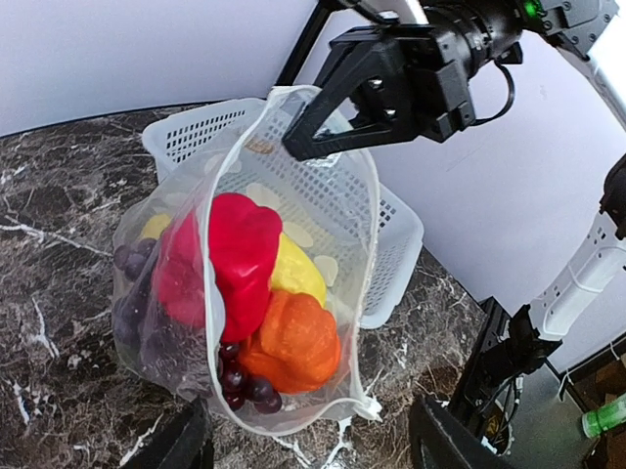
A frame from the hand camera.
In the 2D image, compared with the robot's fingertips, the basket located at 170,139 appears higher.
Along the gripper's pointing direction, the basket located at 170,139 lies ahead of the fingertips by 34.2 centimeters.
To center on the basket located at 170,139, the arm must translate left.
